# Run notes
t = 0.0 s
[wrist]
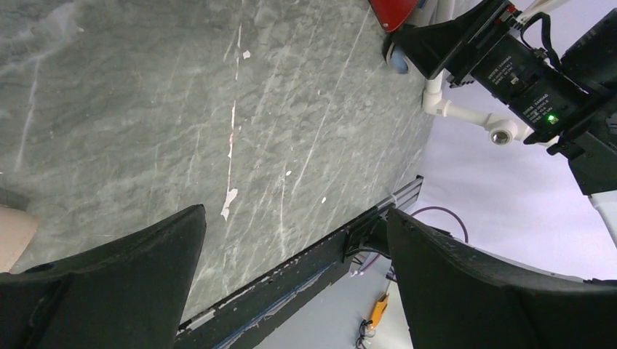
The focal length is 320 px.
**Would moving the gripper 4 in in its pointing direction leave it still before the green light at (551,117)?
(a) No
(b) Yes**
(b)

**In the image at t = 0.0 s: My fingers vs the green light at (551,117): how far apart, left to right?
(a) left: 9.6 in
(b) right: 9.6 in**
(b)

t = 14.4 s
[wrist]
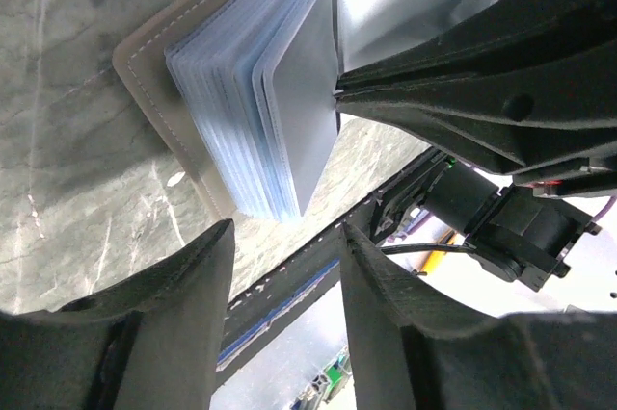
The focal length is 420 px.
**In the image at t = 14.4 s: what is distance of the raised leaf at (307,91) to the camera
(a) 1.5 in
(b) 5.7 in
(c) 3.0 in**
(b)

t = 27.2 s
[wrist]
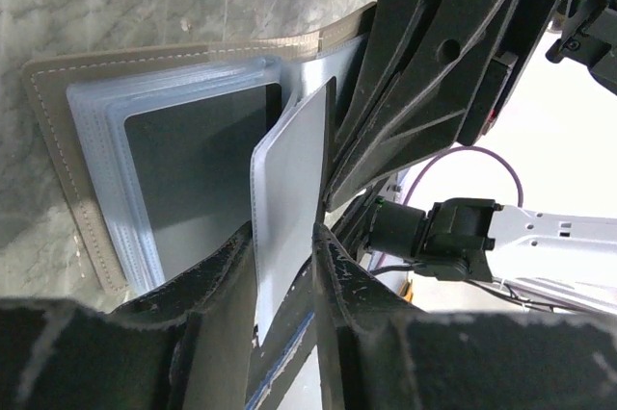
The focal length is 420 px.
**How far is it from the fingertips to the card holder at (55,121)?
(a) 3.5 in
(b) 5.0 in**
(a)

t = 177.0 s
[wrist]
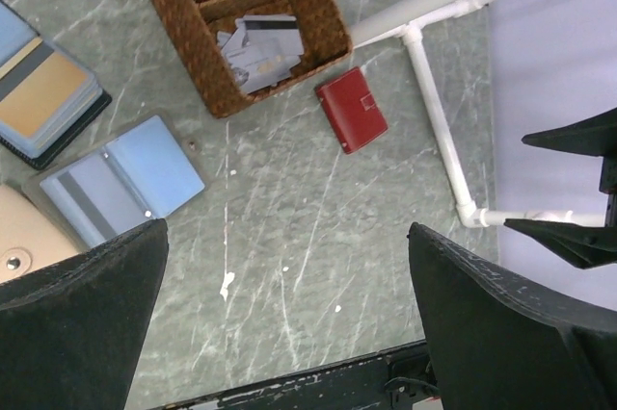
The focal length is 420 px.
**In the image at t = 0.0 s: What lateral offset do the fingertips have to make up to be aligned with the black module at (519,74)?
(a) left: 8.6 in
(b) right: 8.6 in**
(b)

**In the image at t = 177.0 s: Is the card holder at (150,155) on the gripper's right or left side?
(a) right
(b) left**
(b)

